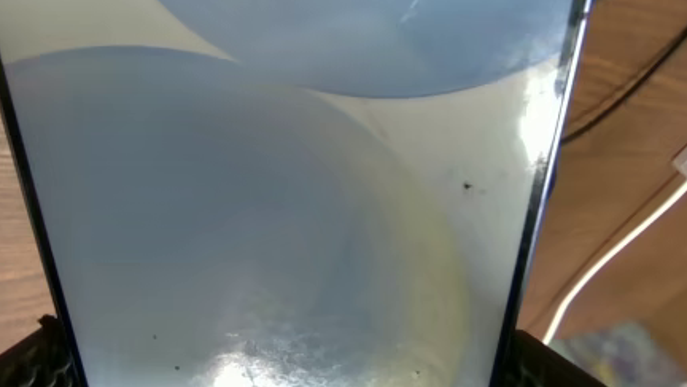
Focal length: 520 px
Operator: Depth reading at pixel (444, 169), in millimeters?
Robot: Approx. 73 millimeters
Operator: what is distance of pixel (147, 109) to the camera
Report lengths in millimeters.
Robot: Approx. 65 millimeters
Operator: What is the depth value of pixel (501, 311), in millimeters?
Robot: Approx. 86 millimeters
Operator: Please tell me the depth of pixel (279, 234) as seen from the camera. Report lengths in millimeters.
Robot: Approx. 76 millimeters
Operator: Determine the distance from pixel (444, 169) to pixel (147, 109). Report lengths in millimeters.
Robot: Approx. 41 millimeters
